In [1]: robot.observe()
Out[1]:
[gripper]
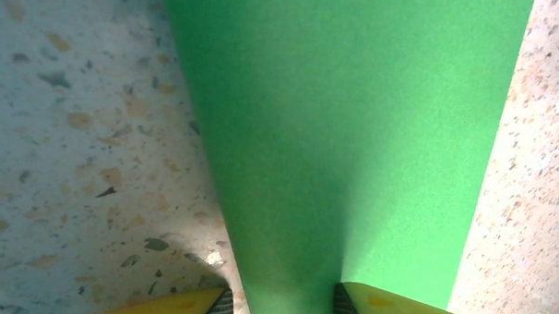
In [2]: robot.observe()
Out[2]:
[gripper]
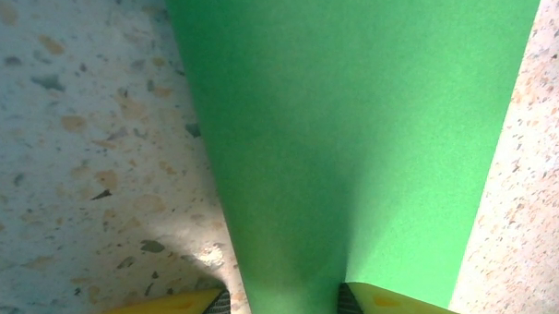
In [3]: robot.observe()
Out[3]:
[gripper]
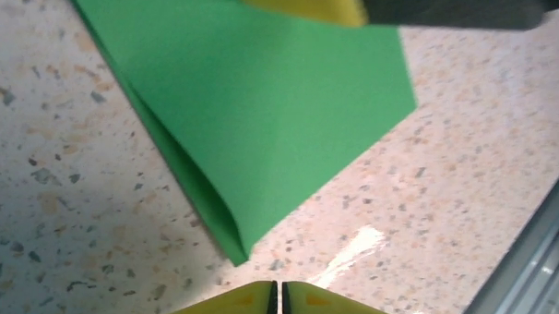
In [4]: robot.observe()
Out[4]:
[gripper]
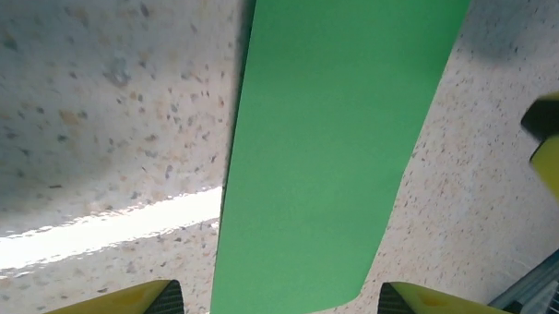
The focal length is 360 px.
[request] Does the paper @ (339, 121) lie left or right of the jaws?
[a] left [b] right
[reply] b
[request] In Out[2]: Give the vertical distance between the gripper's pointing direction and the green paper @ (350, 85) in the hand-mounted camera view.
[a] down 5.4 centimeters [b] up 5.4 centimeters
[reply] b
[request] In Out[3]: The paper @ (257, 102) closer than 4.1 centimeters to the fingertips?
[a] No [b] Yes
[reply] a
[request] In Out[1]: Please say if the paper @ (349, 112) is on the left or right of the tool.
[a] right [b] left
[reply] a
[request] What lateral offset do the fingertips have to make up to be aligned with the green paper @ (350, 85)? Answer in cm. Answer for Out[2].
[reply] Right 1.4 centimeters.
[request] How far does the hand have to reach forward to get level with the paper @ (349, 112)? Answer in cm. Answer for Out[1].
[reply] 0.6 centimeters.
